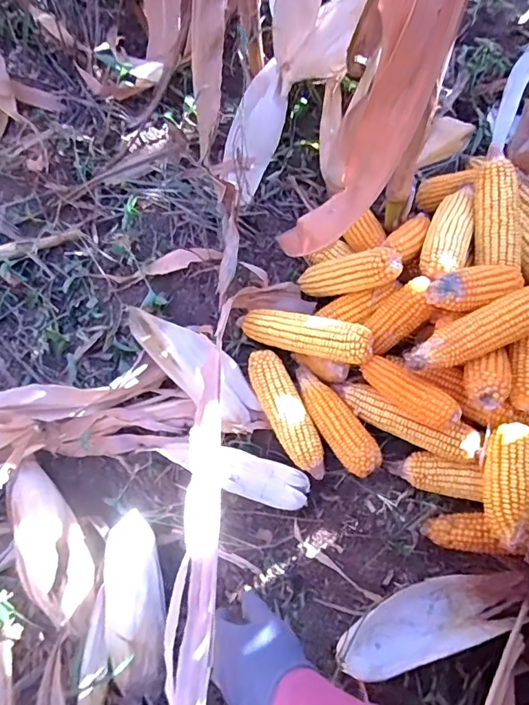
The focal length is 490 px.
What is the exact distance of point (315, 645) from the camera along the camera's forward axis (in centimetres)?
60.5

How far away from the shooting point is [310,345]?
1.971 ft

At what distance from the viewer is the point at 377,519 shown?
0.611 metres

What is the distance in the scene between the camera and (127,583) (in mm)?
627

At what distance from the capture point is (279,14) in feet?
2.167

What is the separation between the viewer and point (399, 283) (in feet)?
2.145

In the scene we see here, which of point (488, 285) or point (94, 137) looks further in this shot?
point (94, 137)

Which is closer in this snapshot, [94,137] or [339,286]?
[339,286]

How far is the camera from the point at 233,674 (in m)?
0.430

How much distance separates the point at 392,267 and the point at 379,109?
22.6cm

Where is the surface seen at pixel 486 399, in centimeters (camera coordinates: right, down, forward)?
(23.5, 5.0, 51.4)

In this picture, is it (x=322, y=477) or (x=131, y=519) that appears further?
(x=131, y=519)

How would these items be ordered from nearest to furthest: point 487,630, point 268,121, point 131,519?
1. point 487,630
2. point 131,519
3. point 268,121

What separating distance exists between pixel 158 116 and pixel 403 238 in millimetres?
479

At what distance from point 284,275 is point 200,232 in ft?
0.459

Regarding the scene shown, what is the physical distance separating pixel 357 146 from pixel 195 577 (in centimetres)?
41.2

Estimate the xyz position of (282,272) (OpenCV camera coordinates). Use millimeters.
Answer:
(27, -117, 713)

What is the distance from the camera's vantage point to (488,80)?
74.5 cm

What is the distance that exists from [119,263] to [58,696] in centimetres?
55.9

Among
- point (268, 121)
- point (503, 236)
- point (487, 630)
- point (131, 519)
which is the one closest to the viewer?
point (487, 630)

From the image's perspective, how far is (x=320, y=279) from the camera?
25.61 inches

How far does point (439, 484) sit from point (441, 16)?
466mm

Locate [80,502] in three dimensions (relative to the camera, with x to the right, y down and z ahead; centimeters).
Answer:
(-27.0, 22.1, 71.7)
